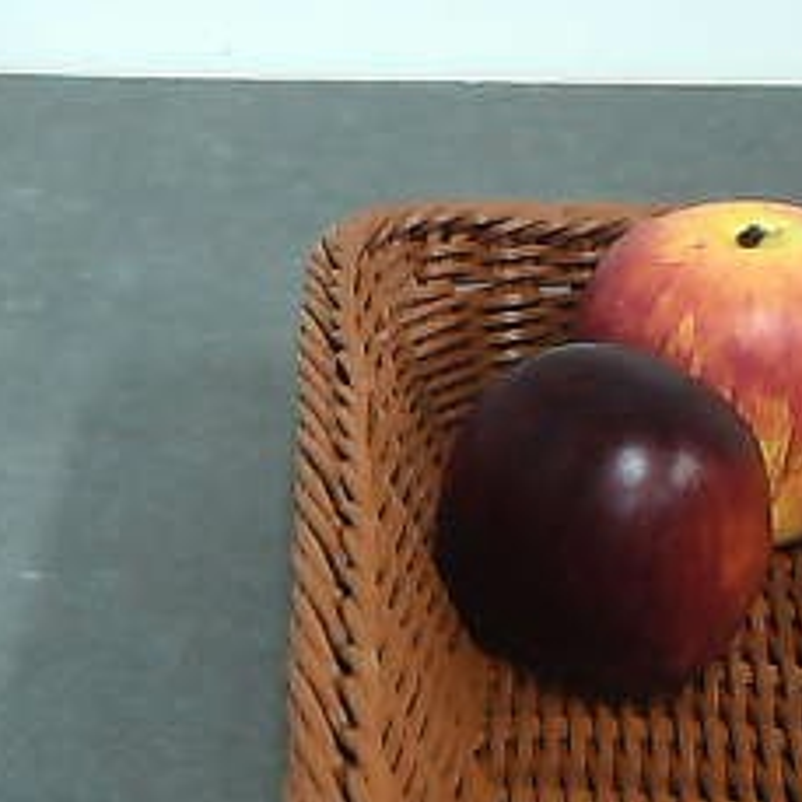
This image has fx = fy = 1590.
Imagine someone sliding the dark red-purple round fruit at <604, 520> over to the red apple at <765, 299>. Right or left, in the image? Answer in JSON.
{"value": "right"}
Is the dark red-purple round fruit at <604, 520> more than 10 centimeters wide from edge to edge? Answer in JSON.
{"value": false}
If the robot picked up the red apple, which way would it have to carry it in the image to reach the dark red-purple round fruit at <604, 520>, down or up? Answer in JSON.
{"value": "down"}
